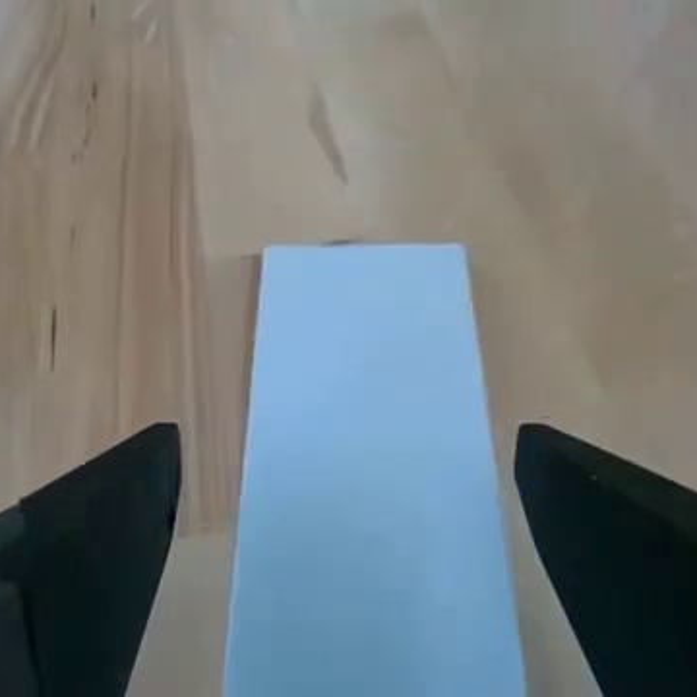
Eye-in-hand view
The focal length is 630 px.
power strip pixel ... no power strip in this image
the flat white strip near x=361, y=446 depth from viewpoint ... 5 inches
